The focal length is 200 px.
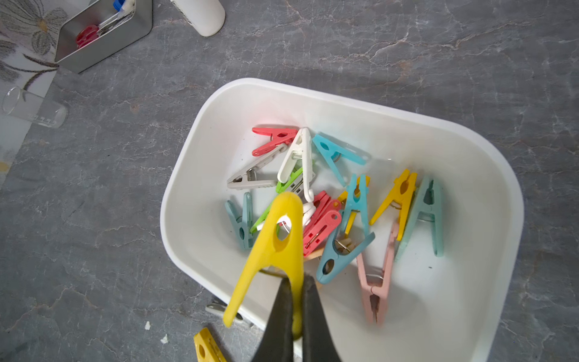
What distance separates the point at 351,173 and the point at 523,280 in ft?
0.480

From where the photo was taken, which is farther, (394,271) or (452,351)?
(394,271)

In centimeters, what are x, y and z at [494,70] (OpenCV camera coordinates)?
(18.2, -8.9, 18.5)

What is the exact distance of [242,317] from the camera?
20.0 centimetres

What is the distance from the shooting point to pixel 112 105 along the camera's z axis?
13.77 inches

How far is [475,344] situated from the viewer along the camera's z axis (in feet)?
0.352

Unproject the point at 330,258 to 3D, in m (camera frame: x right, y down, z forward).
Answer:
(0.030, 0.062, 0.166)

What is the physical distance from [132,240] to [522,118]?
444 mm

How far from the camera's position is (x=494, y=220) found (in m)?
0.122

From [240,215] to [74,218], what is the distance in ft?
0.993

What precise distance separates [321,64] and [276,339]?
24.7 centimetres

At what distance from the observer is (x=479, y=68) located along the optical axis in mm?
189

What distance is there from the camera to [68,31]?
16.01 inches

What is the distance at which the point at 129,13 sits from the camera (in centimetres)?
36.7

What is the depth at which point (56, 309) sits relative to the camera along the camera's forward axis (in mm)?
297

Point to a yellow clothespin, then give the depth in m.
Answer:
(266,253), 0.085 m

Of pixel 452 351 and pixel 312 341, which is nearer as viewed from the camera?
pixel 312 341

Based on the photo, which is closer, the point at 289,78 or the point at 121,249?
the point at 289,78
